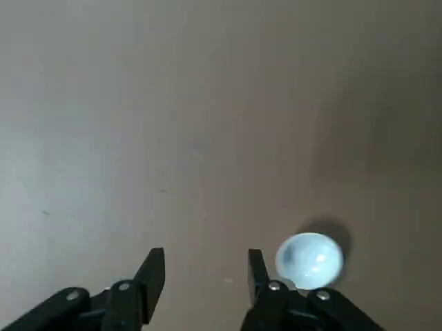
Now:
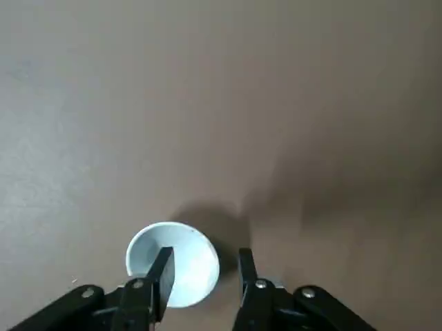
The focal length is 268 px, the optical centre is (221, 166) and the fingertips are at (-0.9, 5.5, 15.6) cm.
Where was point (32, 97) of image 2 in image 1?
[201, 161]
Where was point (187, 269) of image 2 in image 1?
[319, 263]
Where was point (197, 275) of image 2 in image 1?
[328, 265]
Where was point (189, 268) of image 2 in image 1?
[319, 263]
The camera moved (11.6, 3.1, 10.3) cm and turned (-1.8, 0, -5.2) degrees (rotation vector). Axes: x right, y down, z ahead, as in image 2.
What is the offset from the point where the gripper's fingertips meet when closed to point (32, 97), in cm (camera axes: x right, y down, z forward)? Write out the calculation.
In image 1: (201, 161)
Lens distortion: small
Without the rotation = (201, 161) rotated by (1.8, 0, 5.2) degrees = (202, 151)
Shift in x = 202 − 32 = 170 px
Pixels from centre = 202 − 221 = -19 px
Depth = (focal length × move right − pixels from centre × move ahead) ÷ shift = (268 × 11.6 − (-19) × 10.3) ÷ 170 = (3108.8 − (-195.7)) ÷ 170 = 3304.5 ÷ 170 = 19.4 cm
Right of the camera ≈ -13.9 cm
Down from the camera ≈ -5.1 cm
From the fingertips = (right, down, depth) − fingertips = (-13.9, -5.1, 19.4) − (-0.9, 5.5, 15.6) = (-13.0, -10.6, 3.8) cm
Between the fingers? no
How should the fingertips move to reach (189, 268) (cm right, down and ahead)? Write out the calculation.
In image 1: (319, 263)
Lens distortion: small
Without the rotation = (319, 263) rotated by (1.8, 0, 5.2) degrees = (309, 262)
Shift in x = 309 − 189 = 120 px
Pixels from centre = 309 − 221 = 88 px
Depth = (focal length × move right − pixels from centre × move ahead) ÷ shift = (268 × 11.6 − 88 × 10.3) ÷ 120 = (3108.8 − 906.4) ÷ 120 = 2202.4 ÷ 120 = 18.4 cm
Right of the camera = (x − centre x) × depth ÷ focal length = (189 − 221) × 18.4 ÷ 268 = -2.2 cm
Down from the camera = (y − centre y) × depth ÷ focal length = (268 − 166) × 18.4 ÷ 268 = 7.0 cm
From the fingertips = (right, down, depth) − fingertips = (-2.2, 7.0, 18.4) − (-0.9, 5.5, 15.6) = (-1.3, 1.5, 2.8) cm
Between the fingers? no
